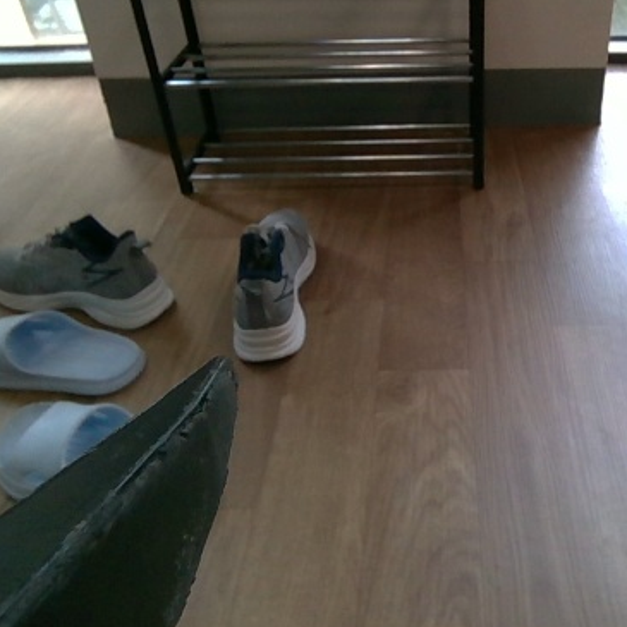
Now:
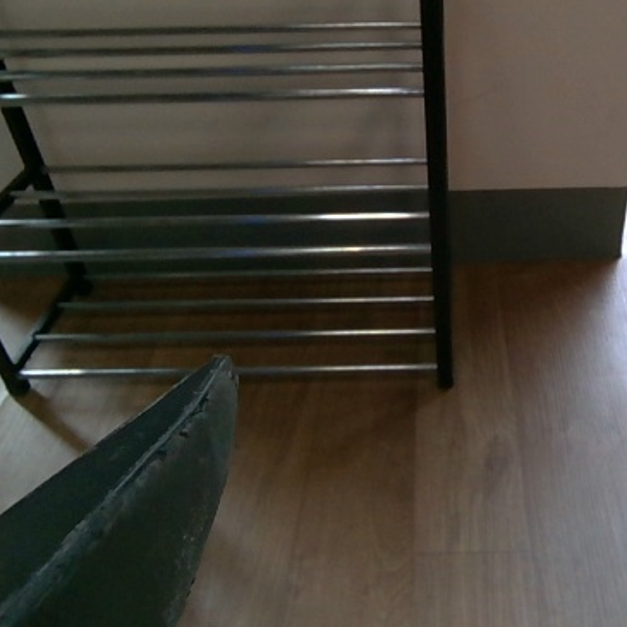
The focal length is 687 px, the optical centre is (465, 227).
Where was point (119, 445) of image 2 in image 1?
on the gripper
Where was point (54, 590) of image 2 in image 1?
on the gripper
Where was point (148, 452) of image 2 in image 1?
on the gripper
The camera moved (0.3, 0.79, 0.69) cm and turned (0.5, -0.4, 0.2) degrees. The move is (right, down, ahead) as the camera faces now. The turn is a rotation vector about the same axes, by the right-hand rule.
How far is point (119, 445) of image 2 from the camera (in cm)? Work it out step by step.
Same point in image 1: it moves with the camera, so can't triangulate
Depth by eye ≈ 7.7 cm
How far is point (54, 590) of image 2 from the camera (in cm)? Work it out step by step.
Same point in image 1: it moves with the camera, so can't triangulate
Depth by eye ≈ 6.1 cm
